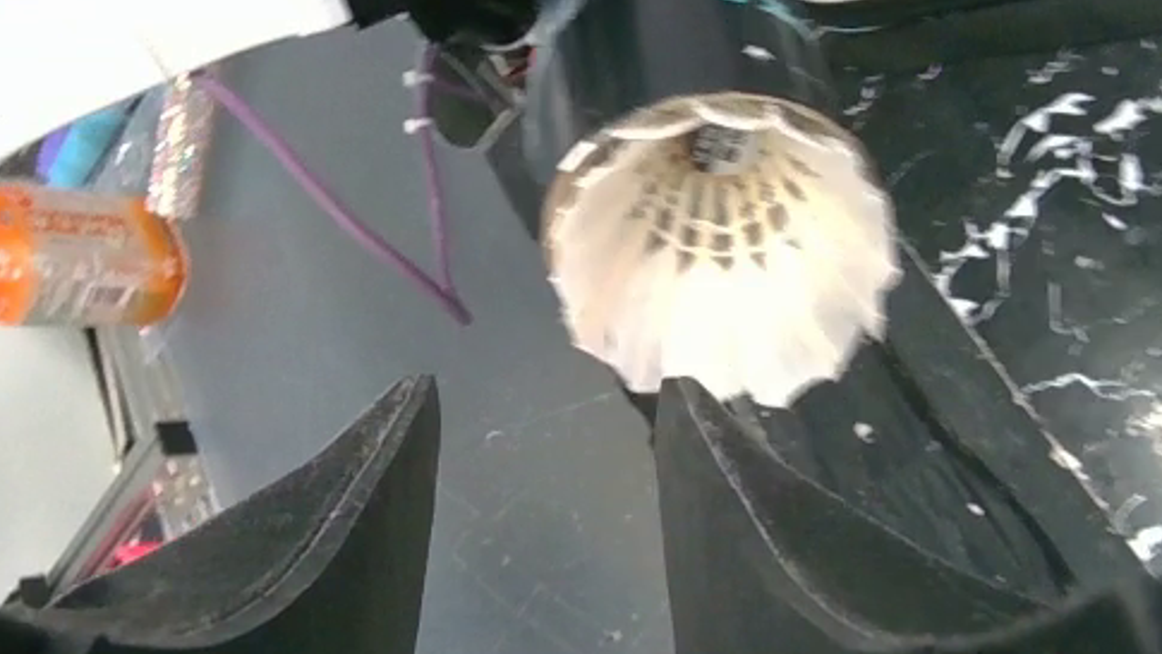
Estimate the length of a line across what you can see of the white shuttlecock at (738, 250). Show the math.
Physical size ≈ 6.6 cm
Edges: (547, 250), (894, 250)
Size in pixels = 894 - 547 = 347 px
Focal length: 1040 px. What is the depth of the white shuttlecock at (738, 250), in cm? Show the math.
Depth = focal length · physical size / size in pixels = 1040 · 6.6 / 347 = 19.8 cm
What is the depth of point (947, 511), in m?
0.396
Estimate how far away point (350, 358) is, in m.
0.665
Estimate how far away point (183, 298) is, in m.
0.824
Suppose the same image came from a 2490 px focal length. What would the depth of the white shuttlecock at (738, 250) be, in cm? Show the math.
Depth = focal length · physical size / size in pixels = 2490 · 6.6 / 347 = 47.4 cm
